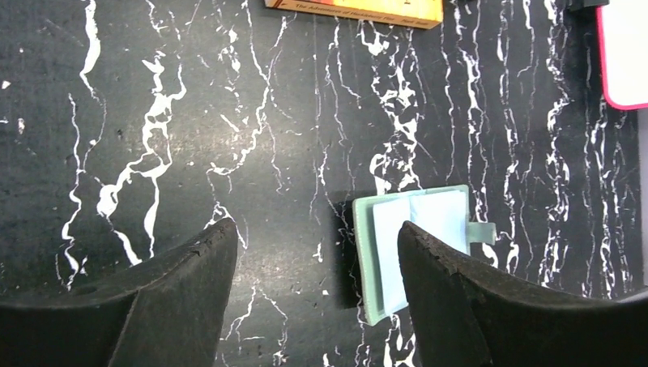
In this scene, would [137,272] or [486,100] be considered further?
[486,100]

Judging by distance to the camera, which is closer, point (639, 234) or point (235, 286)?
point (235, 286)

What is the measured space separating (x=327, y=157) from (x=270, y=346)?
0.523ft

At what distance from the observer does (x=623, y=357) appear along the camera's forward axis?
1.68 inches

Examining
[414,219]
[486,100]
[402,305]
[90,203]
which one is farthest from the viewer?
[486,100]

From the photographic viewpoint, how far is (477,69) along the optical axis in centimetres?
39.2

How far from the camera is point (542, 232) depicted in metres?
0.45

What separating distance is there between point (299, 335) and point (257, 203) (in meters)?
0.12

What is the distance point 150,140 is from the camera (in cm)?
23.7

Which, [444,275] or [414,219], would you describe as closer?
[444,275]

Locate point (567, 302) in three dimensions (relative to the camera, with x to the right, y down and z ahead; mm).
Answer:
(45, 22, 64)

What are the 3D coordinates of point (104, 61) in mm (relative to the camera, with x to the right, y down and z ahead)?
(-143, -79, 225)

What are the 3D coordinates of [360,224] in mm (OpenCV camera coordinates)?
(29, 32, 277)

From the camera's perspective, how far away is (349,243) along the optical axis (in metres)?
0.31

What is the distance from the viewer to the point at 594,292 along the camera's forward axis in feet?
1.65

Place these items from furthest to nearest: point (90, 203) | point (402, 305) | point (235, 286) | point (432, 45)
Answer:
1. point (432, 45)
2. point (402, 305)
3. point (235, 286)
4. point (90, 203)

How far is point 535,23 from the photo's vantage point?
1.461 ft

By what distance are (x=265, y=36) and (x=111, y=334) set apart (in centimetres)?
26.0

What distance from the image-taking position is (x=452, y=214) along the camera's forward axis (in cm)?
35.6

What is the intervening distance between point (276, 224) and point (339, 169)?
0.242 feet

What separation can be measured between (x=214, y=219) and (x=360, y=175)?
0.436ft

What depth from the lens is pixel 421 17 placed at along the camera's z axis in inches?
12.91

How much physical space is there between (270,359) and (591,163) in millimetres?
516
